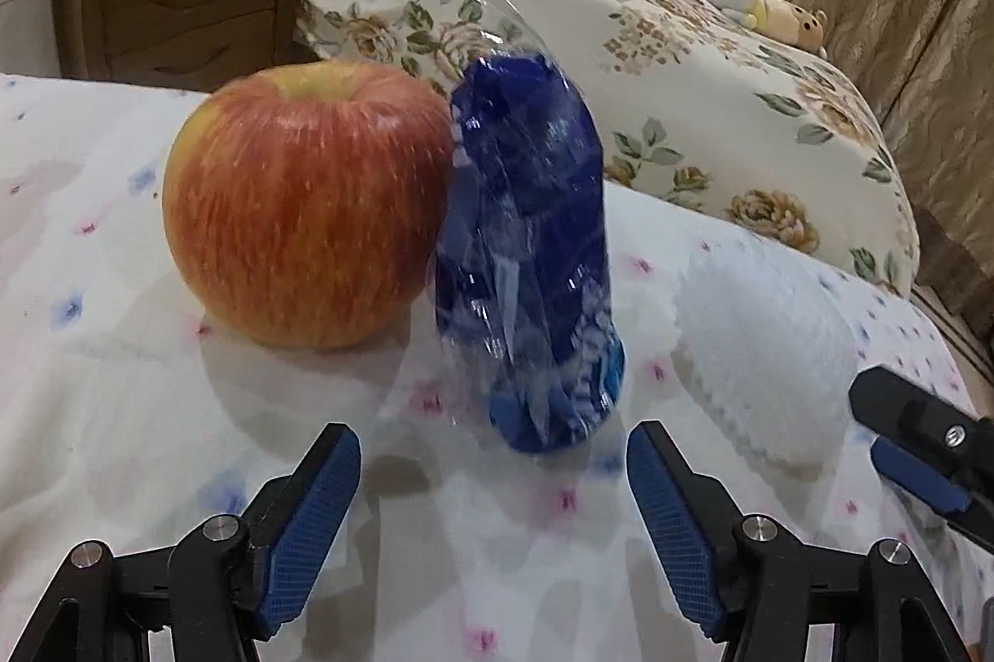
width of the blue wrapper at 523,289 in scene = 38 mm
